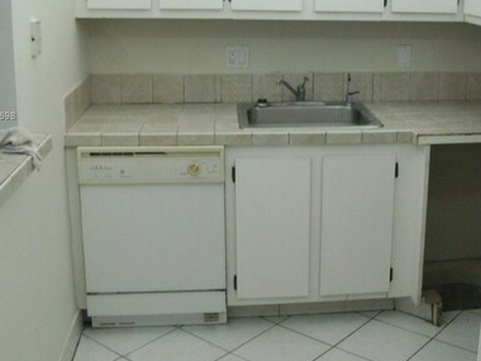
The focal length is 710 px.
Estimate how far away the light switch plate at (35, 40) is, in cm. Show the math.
Endpoints: (35, 19), (35, 57)
Physical size: about 13.1 cm
Apparent size = 57 - 19 = 38 px
Distance = focal length * physical size / apparent size = 710 * 13.1 / 38 = 244.8 cm
